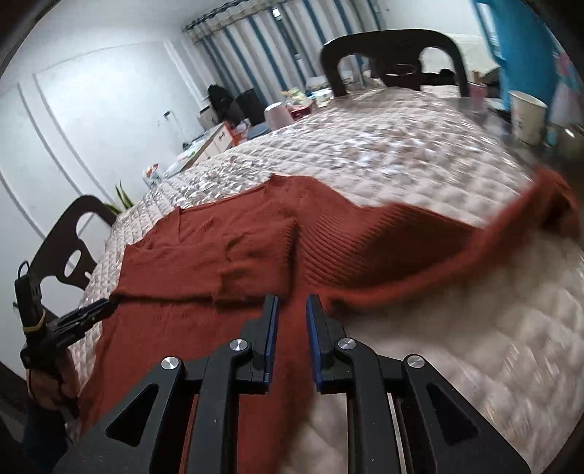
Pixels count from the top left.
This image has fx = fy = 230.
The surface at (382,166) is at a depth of 0.240 metres.
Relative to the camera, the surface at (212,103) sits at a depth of 2.991 metres.
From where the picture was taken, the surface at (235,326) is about 0.164 metres away.
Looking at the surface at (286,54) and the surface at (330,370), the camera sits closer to the surface at (330,370).
